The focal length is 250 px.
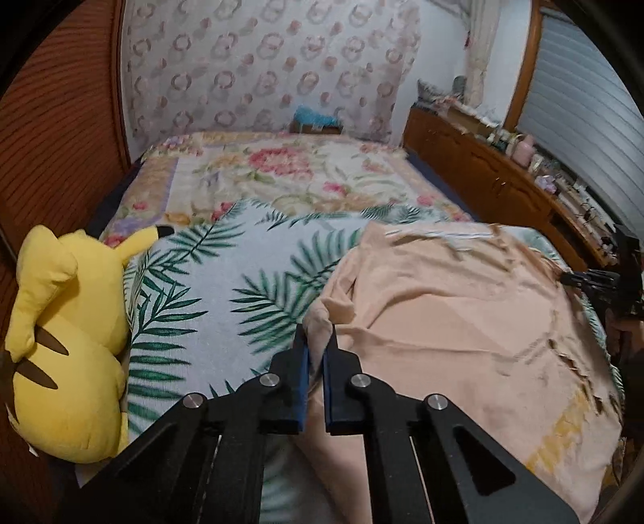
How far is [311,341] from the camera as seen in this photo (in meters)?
0.11

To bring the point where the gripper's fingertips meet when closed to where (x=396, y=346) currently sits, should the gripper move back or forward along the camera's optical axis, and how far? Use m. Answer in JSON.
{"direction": "forward", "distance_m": 0.022}

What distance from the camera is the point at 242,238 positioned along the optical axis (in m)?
0.21

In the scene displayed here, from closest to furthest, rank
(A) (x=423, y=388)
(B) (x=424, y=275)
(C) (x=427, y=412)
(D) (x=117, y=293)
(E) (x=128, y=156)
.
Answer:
(C) (x=427, y=412)
(A) (x=423, y=388)
(B) (x=424, y=275)
(D) (x=117, y=293)
(E) (x=128, y=156)

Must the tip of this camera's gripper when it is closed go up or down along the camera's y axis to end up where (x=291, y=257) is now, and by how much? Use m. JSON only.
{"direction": "up", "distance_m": 0.046}

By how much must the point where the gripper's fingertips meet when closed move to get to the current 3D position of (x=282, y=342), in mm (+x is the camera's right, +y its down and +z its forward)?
(-20, 9, 21)

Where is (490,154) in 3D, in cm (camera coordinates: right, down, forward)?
(112.0, -74.9, 117.5)

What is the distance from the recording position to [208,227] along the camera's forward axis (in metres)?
0.21

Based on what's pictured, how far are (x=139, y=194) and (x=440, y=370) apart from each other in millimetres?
801

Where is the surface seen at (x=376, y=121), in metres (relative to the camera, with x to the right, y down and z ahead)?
(0.512, -1.249, 1.753)

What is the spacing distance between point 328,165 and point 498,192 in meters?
1.11

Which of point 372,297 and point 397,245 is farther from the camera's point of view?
point 397,245

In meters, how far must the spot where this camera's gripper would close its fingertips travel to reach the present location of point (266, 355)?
0.04

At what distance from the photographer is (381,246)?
0.22 meters

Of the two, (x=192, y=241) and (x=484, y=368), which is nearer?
(x=484, y=368)

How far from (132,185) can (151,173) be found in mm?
103

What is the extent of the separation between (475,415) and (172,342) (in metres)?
0.21

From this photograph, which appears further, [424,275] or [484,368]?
[424,275]

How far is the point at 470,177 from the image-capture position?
1.37 meters

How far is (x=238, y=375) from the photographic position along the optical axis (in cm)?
13.2

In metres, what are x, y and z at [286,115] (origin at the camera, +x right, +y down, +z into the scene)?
(-0.212, -1.170, 1.598)

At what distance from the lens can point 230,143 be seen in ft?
3.28

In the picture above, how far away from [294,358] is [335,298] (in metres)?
0.07

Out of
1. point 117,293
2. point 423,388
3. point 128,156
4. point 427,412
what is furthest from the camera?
point 128,156

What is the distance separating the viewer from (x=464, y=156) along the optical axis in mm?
1369

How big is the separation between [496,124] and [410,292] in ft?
6.70

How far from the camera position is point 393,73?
1437 mm
